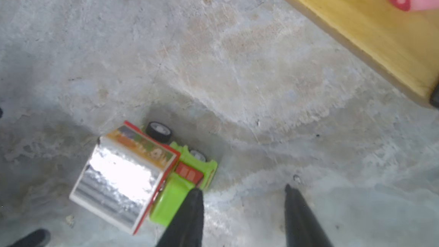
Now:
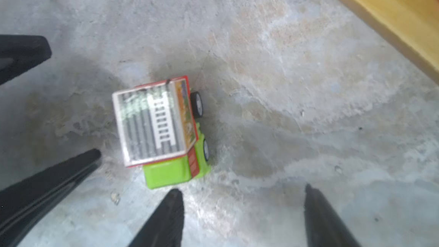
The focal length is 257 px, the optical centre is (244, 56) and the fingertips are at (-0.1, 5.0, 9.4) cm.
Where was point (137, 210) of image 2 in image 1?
[93, 231]
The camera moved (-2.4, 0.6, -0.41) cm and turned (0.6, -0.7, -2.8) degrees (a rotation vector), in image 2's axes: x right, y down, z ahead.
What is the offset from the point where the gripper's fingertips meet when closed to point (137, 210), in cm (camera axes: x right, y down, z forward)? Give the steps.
In image 1: (93, 231)
Lens distortion: small
Without the rotation = (93, 231) rotated by (-0.6, 0.7, 2.8) degrees = (88, 226)
Disparity in x = 88 - 137 = -49 px
Pixels from centre = 88 - 244 = -156 px
Depth = (focal length * move right - pixels from centre * move ahead) / disparity = (257 * (-2.4) - (-156) * (-0.41)) / (-49) = (-616.8 - 63.96) / (-49) = -680.76 / (-49) = 13.9 cm
Right of the camera ~ -5.8 cm
Down from the camera ~ 7.8 cm
From the fingertips = (right, down, depth) - fingertips = (-5.8, 7.8, 13.9) - (-0.1, 5.0, 9.4) = (-5.7, 2.8, 4.5) cm
Would closing now pinch that exact spot? no
